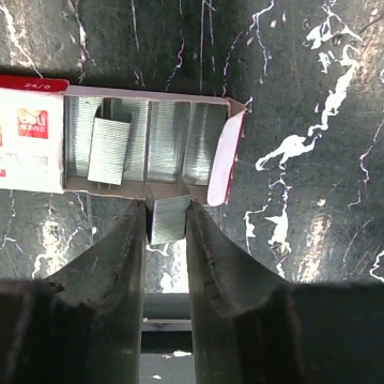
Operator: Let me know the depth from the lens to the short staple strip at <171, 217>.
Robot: Roughly 5.6 inches.
